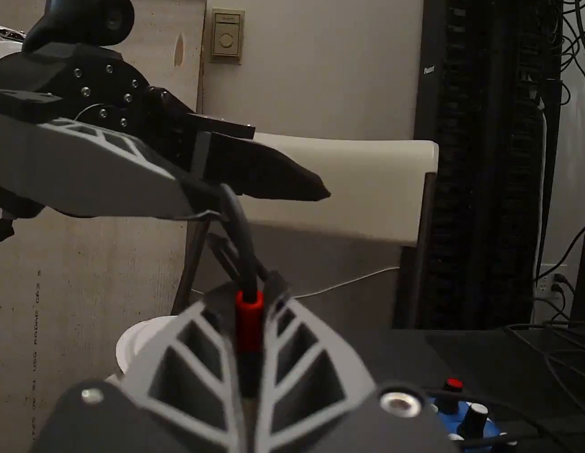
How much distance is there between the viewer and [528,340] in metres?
0.437

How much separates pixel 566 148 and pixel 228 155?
136.0 cm

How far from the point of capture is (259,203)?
944 mm

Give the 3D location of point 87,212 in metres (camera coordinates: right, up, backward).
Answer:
(-0.063, 0.004, -0.128)

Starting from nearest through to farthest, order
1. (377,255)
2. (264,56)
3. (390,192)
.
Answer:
(390,192) → (264,56) → (377,255)

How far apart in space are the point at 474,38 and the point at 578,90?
42.7 cm

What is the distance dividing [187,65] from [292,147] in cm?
33.4

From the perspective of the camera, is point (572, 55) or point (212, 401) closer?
point (212, 401)

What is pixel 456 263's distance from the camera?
116.8cm

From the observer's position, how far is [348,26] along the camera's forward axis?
1.143 m

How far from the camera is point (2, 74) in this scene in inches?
7.44

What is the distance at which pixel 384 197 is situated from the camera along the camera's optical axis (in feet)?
2.869

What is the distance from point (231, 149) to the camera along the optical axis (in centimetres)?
21.3

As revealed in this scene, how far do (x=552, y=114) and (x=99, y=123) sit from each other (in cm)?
128.8

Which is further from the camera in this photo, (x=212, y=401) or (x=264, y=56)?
(x=264, y=56)

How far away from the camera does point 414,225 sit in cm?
83.5

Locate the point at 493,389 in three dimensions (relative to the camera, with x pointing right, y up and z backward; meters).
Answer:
(0.160, -0.129, -0.347)

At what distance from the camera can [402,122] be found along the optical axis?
122.2cm

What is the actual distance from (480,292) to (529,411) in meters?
0.909

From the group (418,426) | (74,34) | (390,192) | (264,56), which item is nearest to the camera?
(418,426)

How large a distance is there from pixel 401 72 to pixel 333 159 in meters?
0.445

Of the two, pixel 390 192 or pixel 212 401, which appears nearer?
pixel 212 401

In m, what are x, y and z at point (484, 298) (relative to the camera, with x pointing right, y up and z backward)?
(0.512, -0.194, -1.182)
